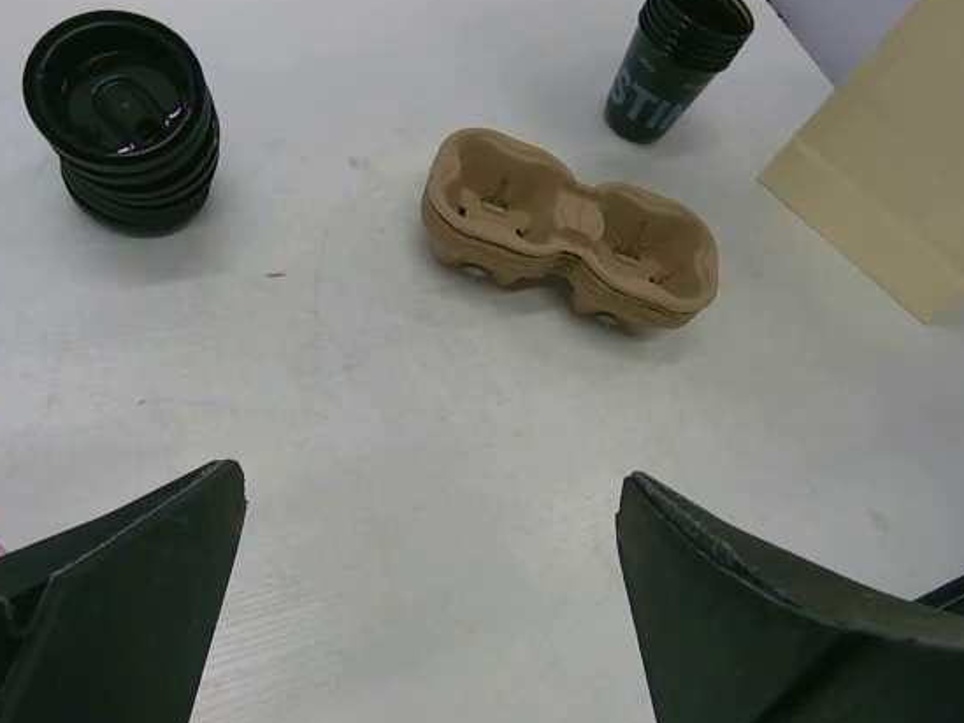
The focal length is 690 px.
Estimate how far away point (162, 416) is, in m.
0.40
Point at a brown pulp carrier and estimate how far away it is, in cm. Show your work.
Location: (569, 251)
Endpoints: (427, 181), (716, 290)
Size in the image = √((716 − 427)² + (290 − 181)²) = 309 px
Actual size ≈ 21.4 cm
Depth = focal length × actual size / size in the image = 690 × 21.4 / 309 = 47.8 cm
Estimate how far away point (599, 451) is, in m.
0.47
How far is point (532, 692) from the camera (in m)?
0.38
